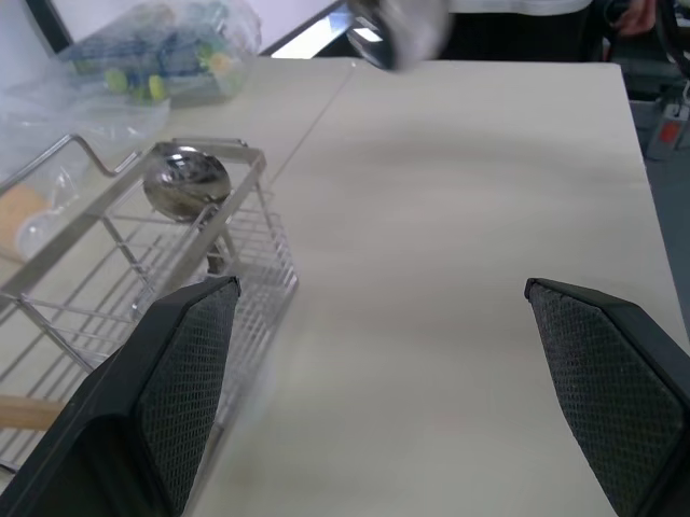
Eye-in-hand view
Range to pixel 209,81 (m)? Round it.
approximately 0.59 metres
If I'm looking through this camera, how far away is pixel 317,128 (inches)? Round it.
approximately 21 inches
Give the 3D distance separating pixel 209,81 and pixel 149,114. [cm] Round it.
approximately 10 centimetres
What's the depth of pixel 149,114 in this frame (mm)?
approximately 549 millimetres
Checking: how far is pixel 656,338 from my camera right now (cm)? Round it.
approximately 7 centimetres
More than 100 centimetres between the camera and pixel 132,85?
no
